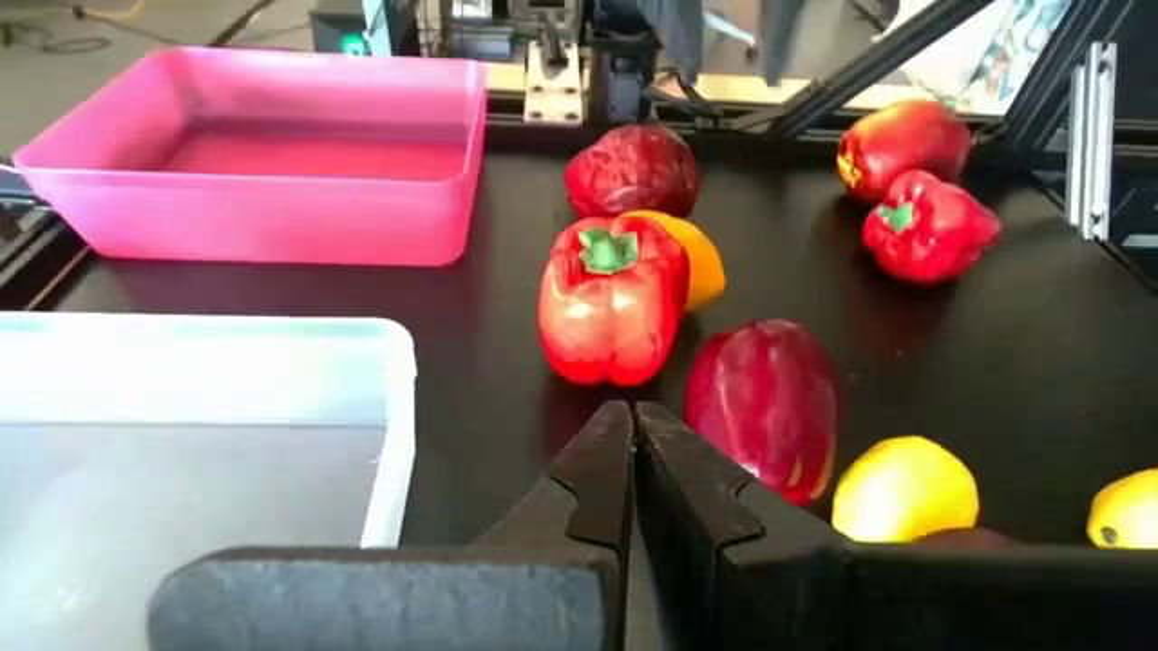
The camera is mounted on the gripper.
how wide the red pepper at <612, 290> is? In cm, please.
7.0 centimeters
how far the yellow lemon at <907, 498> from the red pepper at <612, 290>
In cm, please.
14.8 centimeters
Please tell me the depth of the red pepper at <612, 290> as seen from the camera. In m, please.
0.273 meters
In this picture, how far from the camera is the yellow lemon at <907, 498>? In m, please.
0.228 meters
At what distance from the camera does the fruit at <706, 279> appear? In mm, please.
329 millimeters
